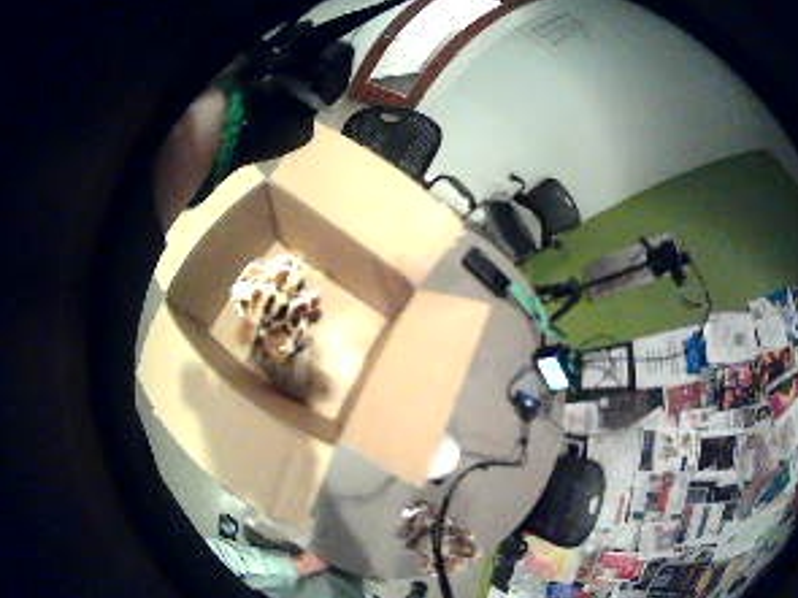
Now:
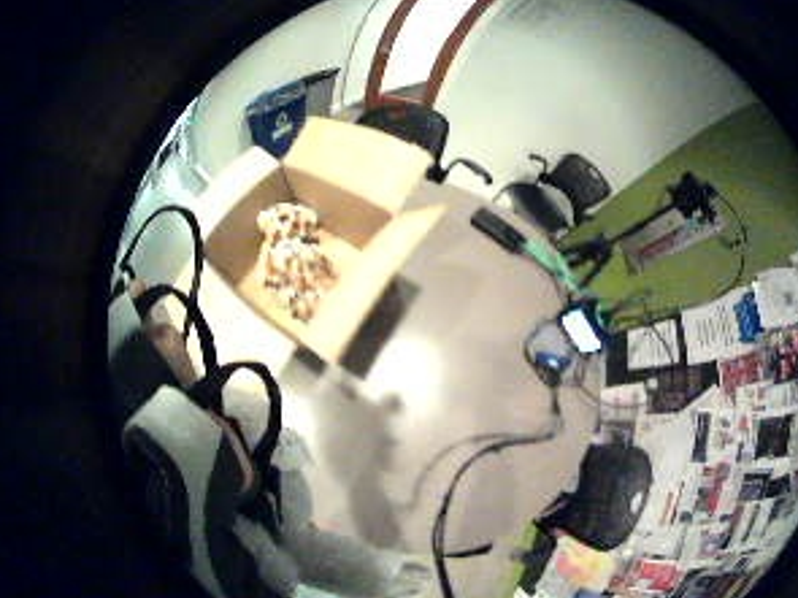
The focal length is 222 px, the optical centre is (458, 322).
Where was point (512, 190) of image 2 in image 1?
[486, 208]
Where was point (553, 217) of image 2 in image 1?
[521, 239]
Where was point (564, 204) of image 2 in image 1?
[534, 226]
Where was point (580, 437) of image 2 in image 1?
[546, 459]
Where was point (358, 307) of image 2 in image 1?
[423, 431]
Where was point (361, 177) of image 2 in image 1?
[379, 231]
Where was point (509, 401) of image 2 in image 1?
[492, 438]
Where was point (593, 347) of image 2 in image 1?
[562, 386]
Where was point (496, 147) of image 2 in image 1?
[477, 161]
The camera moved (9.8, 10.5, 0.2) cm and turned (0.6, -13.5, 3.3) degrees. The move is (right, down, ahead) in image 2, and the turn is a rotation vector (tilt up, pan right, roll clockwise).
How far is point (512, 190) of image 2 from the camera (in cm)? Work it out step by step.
Same point in image 1: (486, 208)
Lens distortion: too large to triangulate
Depth by eye ≈ 125.7 cm
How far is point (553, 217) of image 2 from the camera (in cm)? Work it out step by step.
Same point in image 1: (521, 239)
Lens distortion: too large to triangulate
Depth by eye ≈ 127.2 cm
